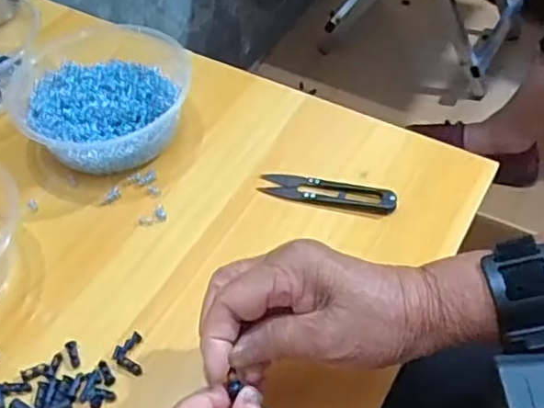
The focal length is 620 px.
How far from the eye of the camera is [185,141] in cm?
51.2

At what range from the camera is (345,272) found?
32.6 centimetres

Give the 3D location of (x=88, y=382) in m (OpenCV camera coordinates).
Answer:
(-0.113, 0.110, 0.384)

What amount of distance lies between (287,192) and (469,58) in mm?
876

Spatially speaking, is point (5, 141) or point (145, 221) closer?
point (145, 221)

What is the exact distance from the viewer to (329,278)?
0.323 m

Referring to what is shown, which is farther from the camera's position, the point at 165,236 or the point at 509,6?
the point at 509,6

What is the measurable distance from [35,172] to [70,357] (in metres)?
0.169

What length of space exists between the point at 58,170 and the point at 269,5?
872mm

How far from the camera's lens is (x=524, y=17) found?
1.320m

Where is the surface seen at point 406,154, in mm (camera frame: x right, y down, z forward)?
(106, -39, 490)

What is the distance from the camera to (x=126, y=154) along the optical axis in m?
0.470

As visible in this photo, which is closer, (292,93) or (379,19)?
(292,93)

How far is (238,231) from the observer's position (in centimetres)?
46.1

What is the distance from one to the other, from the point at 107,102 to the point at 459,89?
0.950 metres

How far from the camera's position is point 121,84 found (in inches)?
20.44

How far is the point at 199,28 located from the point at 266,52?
230 mm

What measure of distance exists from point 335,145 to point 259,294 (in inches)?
8.05

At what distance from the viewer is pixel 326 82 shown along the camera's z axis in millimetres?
1292

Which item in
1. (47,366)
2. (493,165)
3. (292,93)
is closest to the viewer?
(47,366)

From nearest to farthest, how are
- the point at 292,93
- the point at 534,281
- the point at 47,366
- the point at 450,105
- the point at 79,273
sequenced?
1. the point at 534,281
2. the point at 47,366
3. the point at 79,273
4. the point at 292,93
5. the point at 450,105

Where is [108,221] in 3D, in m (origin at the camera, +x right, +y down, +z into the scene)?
(-0.123, 0.013, 0.463)

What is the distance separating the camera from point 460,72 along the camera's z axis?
1292 mm
